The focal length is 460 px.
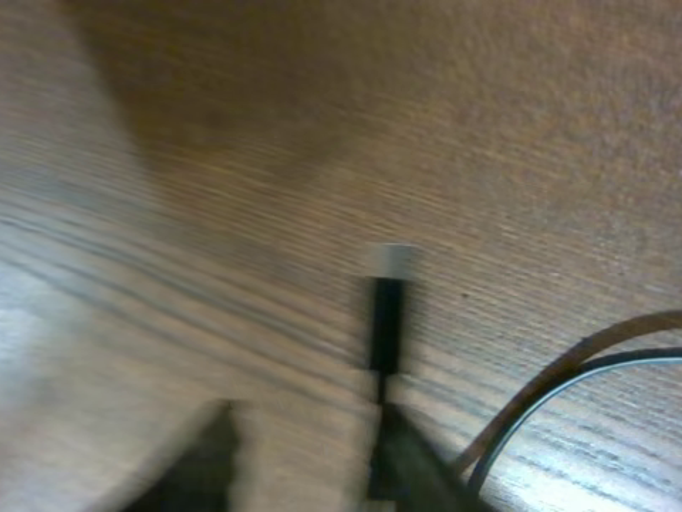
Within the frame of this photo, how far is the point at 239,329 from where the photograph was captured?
17.5cm

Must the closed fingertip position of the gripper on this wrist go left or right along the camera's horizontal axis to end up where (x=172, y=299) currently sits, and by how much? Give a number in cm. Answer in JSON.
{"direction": "left", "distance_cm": 6.1}

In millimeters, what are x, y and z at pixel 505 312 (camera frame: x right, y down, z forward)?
(55, 19, 158)

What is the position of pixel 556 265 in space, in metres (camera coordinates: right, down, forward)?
(0.069, 0.003, 0.153)

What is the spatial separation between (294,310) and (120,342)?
7.7cm

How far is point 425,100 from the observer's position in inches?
5.92

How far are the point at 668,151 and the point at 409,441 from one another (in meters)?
0.124

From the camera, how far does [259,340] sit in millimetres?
174

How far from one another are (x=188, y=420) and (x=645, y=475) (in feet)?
0.550

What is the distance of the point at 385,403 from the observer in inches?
6.70

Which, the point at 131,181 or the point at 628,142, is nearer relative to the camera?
the point at 628,142

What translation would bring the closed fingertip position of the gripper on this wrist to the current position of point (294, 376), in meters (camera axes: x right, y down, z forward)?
(-0.012, 0.011, 0.080)

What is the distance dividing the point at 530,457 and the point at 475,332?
0.050m

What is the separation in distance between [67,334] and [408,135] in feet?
0.524

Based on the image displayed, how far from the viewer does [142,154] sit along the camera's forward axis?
0.169 meters

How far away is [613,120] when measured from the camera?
0.469 feet

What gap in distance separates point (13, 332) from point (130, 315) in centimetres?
6.0

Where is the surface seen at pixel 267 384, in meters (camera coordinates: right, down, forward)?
(-0.029, 0.050, 0.177)

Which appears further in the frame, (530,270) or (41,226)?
(41,226)

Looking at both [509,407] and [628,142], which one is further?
[509,407]

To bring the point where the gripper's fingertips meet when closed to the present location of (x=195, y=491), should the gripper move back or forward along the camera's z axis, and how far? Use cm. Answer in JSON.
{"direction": "back", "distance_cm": 2.7}

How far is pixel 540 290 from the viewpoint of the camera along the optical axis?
15.5 centimetres

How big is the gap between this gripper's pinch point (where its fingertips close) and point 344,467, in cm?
9.6

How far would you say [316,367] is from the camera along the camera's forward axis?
173 millimetres

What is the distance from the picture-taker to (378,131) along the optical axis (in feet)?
0.506
